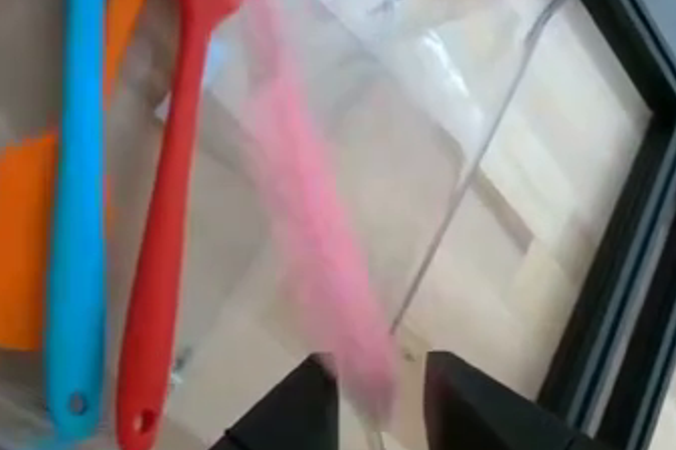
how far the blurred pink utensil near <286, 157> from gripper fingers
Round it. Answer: 16 centimeters.
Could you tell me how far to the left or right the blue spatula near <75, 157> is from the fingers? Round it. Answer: 8 centimeters to the left.
